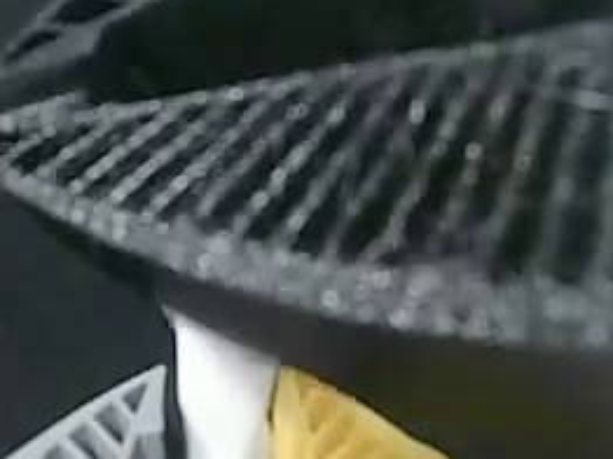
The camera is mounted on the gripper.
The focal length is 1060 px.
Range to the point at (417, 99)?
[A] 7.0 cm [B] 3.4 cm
[A]
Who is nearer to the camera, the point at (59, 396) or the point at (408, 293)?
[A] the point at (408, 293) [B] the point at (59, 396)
[A]
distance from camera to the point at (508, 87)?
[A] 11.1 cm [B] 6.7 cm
[B]
